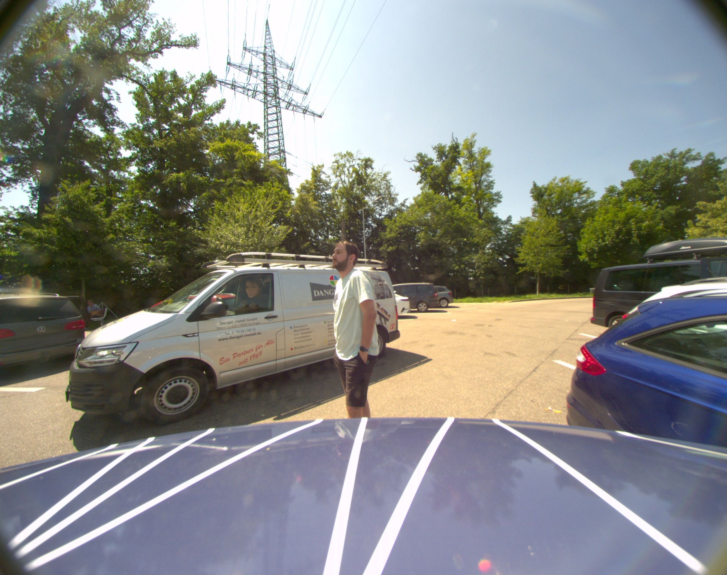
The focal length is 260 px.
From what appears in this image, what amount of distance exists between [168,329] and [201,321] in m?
0.36

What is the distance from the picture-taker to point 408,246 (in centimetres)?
2682

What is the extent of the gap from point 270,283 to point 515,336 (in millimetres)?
7587

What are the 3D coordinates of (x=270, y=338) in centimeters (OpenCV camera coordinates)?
(-138, 69, 371)

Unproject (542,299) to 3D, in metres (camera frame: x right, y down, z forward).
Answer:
(15.47, 0.80, 22.30)

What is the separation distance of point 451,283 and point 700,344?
97.9ft

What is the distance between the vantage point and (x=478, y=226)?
29.8 m

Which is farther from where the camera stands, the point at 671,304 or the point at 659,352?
the point at 671,304

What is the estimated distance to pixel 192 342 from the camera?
10.1 ft

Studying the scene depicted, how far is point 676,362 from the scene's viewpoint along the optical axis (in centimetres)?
136

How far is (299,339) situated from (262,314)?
682 mm

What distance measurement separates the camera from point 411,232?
30.6 m

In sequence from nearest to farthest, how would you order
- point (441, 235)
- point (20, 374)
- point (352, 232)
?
point (20, 374)
point (441, 235)
point (352, 232)

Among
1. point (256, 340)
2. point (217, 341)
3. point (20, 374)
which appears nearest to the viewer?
point (217, 341)

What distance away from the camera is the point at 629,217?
2398 centimetres

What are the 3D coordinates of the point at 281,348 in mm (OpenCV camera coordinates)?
(-1248, 864, 3834)

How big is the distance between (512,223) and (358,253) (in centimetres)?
2555

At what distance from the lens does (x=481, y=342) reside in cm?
728

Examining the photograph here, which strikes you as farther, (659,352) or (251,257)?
(251,257)

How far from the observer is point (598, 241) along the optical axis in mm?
25090

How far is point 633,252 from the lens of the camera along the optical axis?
2316 centimetres

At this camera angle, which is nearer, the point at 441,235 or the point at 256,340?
the point at 256,340

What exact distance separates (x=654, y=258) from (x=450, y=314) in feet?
29.0
